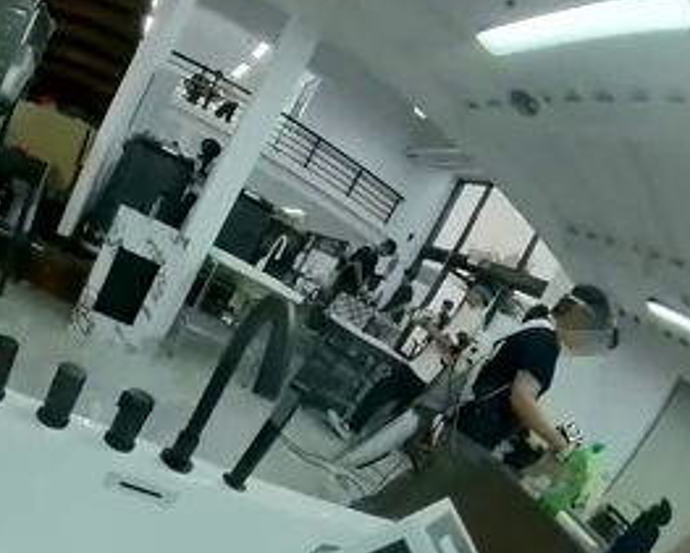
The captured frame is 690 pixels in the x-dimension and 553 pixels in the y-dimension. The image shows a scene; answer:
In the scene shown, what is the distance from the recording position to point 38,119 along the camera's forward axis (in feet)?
7.376

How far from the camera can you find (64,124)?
236.6 cm

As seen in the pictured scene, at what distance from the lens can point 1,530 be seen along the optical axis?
32.5 cm

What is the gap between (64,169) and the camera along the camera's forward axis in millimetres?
2397

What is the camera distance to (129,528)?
441mm

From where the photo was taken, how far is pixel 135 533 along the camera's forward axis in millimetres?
444

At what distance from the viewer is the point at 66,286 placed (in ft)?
7.766
